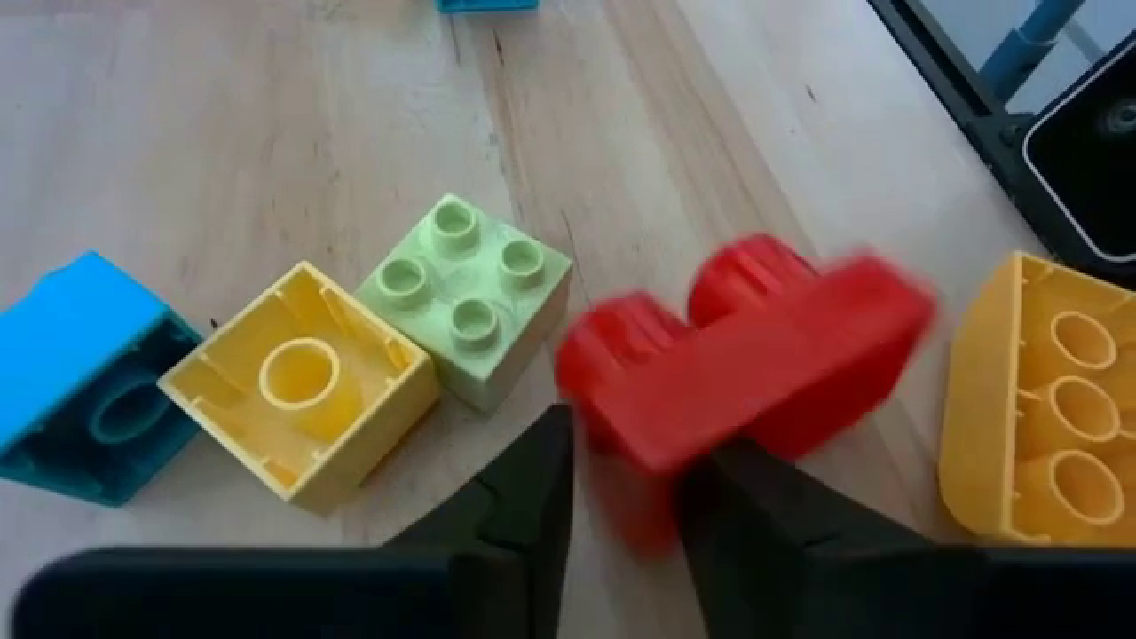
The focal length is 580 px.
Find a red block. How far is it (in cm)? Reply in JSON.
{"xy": [790, 357], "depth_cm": 9.1}
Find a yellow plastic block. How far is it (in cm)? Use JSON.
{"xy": [306, 384], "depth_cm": 10.1}
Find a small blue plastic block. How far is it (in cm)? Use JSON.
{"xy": [93, 336], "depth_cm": 8.7}
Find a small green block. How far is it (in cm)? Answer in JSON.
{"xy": [467, 286], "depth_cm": 11.0}
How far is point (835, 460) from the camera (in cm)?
12.2
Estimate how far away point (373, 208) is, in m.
0.141
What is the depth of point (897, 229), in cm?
15.3
